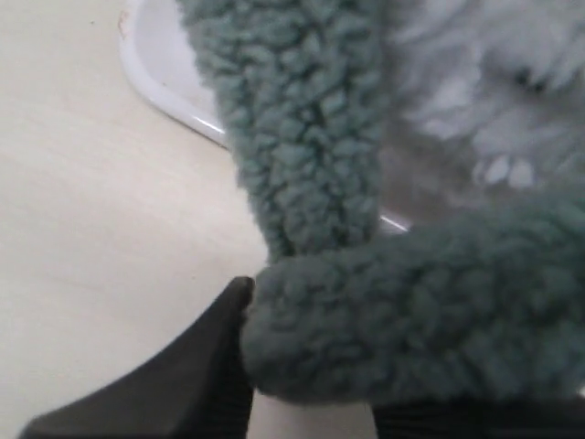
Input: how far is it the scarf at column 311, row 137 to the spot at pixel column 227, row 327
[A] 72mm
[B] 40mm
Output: [B]
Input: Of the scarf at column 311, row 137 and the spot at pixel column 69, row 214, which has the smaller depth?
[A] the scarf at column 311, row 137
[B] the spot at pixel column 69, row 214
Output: [A]
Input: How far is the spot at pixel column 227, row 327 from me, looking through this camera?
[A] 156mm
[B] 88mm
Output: [B]
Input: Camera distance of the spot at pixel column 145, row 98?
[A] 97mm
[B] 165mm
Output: [B]
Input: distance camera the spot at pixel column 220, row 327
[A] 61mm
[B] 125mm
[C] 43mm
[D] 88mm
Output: [D]
